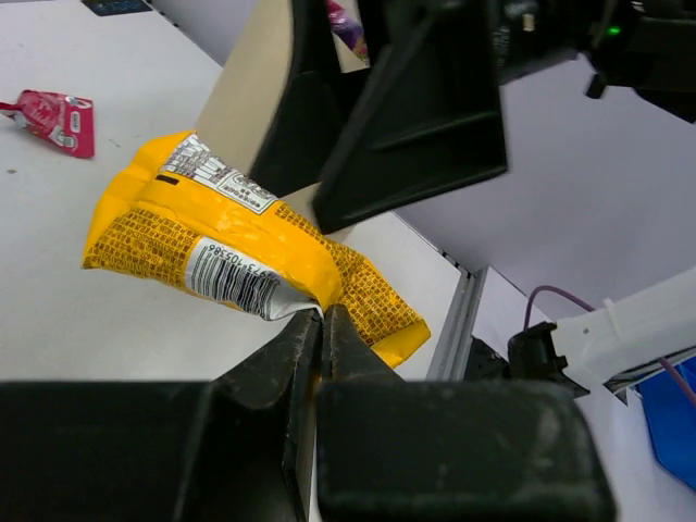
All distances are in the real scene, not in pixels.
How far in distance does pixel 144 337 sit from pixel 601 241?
2.195ft

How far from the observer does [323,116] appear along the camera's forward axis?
0.228 metres

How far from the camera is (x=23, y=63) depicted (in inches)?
18.98

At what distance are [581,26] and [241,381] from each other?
9.43 inches

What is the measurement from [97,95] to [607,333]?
2.073ft

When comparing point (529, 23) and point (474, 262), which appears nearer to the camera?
point (529, 23)

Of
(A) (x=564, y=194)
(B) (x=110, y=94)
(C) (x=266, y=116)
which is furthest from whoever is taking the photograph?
(A) (x=564, y=194)

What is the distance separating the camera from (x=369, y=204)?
15.8 cm

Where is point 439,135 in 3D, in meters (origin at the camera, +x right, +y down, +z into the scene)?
(0.038, -0.050, 0.163)

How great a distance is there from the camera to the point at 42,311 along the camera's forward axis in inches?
13.78

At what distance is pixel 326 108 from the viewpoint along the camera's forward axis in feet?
0.747

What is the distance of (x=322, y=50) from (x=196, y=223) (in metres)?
0.136

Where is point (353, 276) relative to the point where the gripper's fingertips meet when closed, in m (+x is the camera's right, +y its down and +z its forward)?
(0.010, -0.013, 0.002)

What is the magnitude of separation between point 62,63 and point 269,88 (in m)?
0.336

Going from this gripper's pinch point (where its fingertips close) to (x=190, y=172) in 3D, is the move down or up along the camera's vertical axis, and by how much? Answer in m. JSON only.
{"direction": "up", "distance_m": 0.047}

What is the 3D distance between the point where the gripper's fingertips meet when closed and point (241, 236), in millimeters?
39

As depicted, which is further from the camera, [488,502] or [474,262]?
[474,262]

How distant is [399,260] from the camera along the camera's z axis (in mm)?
650

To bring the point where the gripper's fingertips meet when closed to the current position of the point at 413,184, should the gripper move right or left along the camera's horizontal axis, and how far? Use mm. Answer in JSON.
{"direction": "right", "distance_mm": 34}

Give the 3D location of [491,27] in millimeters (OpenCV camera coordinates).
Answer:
(52, -82, 147)

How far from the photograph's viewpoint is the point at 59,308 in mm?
358

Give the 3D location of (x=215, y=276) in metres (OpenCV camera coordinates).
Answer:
(-0.038, 0.004, 0.131)

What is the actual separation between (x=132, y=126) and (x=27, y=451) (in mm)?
568

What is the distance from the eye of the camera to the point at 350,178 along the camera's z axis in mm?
151

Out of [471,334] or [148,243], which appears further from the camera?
[471,334]

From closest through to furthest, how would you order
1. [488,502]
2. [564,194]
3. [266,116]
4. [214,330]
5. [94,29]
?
1. [488,502]
2. [266,116]
3. [214,330]
4. [94,29]
5. [564,194]

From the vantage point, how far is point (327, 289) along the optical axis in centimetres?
14.0
